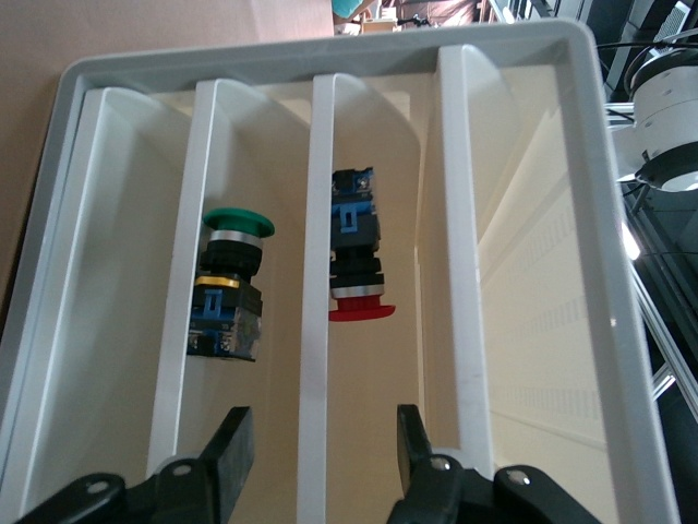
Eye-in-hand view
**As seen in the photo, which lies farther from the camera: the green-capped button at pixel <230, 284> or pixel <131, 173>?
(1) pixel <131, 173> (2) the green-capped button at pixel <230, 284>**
(1)

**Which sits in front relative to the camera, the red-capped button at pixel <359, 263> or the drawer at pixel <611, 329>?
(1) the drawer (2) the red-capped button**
(1)

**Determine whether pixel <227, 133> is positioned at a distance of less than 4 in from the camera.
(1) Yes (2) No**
(2)

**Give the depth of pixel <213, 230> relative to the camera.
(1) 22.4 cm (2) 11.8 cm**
(1)

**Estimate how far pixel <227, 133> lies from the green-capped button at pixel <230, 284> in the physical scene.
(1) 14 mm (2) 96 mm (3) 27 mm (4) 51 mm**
(2)

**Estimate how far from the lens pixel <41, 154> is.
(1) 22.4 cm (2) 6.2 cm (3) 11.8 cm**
(1)

